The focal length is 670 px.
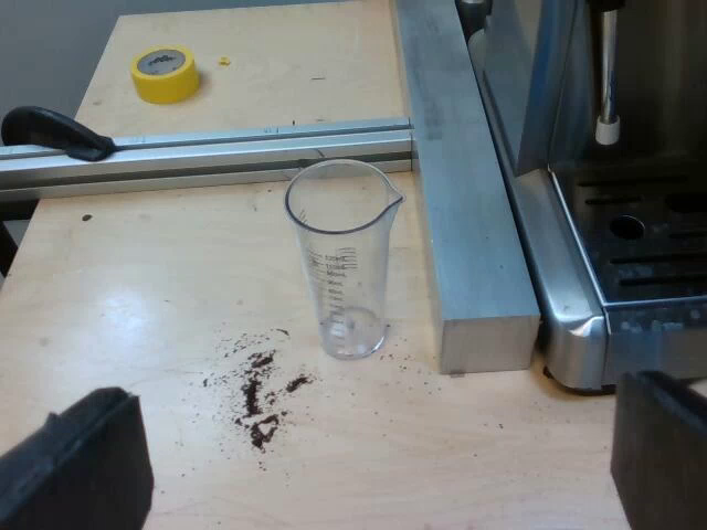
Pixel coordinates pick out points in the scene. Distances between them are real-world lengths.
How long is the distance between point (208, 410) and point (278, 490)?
0.065m

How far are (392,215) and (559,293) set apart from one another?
102 mm

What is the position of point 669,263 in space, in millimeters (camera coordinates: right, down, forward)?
(163, -10, 359)

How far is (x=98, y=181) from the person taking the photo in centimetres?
49.8

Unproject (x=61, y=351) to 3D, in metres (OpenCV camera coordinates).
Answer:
(-0.183, 0.042, 0.410)

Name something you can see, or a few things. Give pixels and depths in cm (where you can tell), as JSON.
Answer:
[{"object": "black handle", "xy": [55, 134], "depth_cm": 48.7}, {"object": "tabletop", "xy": [134, 298], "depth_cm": 43.5}, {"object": "espresso machine", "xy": [574, 220], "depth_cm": 38.2}, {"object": "measuring glass", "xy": [340, 261]}, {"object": "metal rail", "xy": [220, 148], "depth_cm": 48.5}, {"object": "steam wand", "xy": [607, 76], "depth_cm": 37.0}]

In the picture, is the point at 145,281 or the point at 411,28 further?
the point at 411,28

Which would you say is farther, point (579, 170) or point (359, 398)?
point (579, 170)

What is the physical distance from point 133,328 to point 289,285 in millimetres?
101

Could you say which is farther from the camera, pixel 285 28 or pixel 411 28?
pixel 285 28

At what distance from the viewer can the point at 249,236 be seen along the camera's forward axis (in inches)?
18.42

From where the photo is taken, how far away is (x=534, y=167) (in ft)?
1.361

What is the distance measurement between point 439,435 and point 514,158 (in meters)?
0.178

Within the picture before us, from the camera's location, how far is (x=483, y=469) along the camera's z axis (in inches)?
13.63

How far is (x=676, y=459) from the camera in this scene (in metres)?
0.101

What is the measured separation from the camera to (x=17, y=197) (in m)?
0.502

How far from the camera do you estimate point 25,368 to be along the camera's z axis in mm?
403

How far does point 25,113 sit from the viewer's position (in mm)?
490
